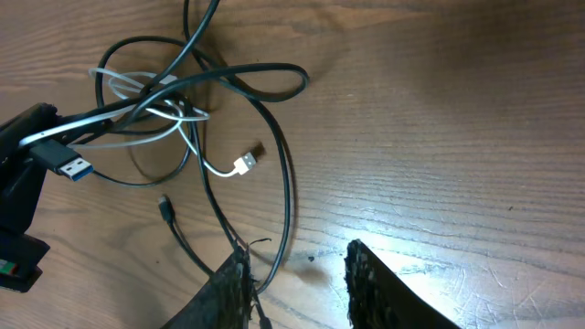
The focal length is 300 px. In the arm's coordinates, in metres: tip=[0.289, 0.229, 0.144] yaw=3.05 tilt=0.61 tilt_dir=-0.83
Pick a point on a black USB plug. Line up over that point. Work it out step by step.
Black USB plug: pixel (56, 156)
Where the gripper would land: (380, 203)
Error right in the image ≈ -0.166 m
Error up in the image ≈ 0.036 m
Image right, in the arm's axes = (cos(yaw), sin(yaw)) = (cos(3.05), sin(3.05)) = (-0.996, 0.091)
Image up, in the arm's axes = (-sin(yaw), cos(yaw)) = (-0.091, -0.996)
Move = error right × image right + error up × image up = -0.166 × (-0.996, 0.091) + 0.036 × (-0.091, -0.996) = (0.162, -0.051) m
New position = tip + move = (0.289, 0.229) + (0.162, -0.051) = (0.451, 0.178) m
Length of the move = √(0.162² + (-0.051)²) = 0.170 m
Lined up before moving (within 0.02 m)? 0.170 ≥ 0.02, so no
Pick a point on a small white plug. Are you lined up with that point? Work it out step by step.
Small white plug: pixel (244, 163)
Where the gripper would land: (380, 203)
Error right in the image ≈ -0.120 m
Error up in the image ≈ 0.029 m
Image right, in the arm's axes = (cos(yaw), sin(yaw)) = (cos(3.05), sin(3.05)) = (-0.996, 0.091)
Image up, in the arm's axes = (-sin(yaw), cos(yaw)) = (-0.091, -0.996)
Move = error right × image right + error up × image up = -0.120 × (-0.996, 0.091) + 0.029 × (-0.091, -0.996) = (0.117, -0.040) m
New position = tip + move = (0.289, 0.229) + (0.117, -0.040) = (0.406, 0.189) m
Length of the move = √(0.117² + (-0.040)²) = 0.124 m
Lined up (within 0.02 m)? 0.124 ≥ 0.02, so no
